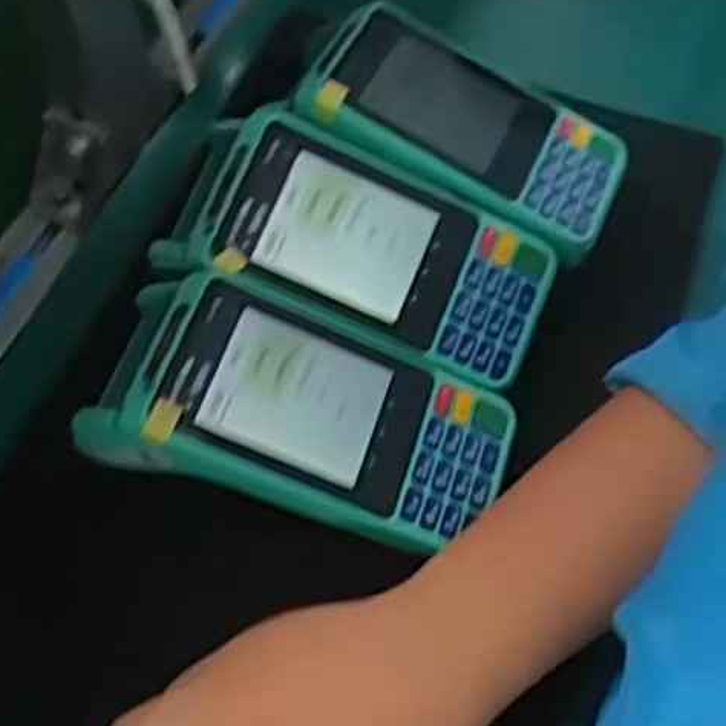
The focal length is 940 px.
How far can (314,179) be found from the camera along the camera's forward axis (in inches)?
15.77

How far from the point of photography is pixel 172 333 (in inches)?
14.32

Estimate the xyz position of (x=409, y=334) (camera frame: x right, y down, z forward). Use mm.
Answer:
(20, -12, 402)

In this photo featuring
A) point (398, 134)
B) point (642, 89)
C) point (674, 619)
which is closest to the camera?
point (674, 619)

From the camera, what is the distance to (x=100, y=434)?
37.5cm

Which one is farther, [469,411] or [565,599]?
[469,411]

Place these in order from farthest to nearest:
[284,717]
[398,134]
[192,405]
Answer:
[398,134], [192,405], [284,717]

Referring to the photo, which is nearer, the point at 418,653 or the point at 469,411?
the point at 418,653

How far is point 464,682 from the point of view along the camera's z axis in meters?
0.319

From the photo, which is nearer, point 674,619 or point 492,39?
point 674,619

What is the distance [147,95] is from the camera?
1.546 feet

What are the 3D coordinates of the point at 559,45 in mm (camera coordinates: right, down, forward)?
(234, -378, 1114)

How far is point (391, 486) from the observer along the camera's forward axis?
369 millimetres

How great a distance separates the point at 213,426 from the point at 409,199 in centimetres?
13.4

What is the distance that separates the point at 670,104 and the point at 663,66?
0.081 meters

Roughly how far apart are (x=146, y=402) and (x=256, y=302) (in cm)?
6.2

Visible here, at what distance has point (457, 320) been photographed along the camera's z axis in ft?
1.320

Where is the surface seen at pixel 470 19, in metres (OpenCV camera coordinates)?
(0.130, -0.413, 1.125)

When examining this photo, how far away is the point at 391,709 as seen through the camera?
0.314 metres

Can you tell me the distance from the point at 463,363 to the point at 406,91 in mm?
137

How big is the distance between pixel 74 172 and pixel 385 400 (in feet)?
0.705

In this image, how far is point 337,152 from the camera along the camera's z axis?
407 millimetres

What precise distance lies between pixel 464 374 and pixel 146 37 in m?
0.221
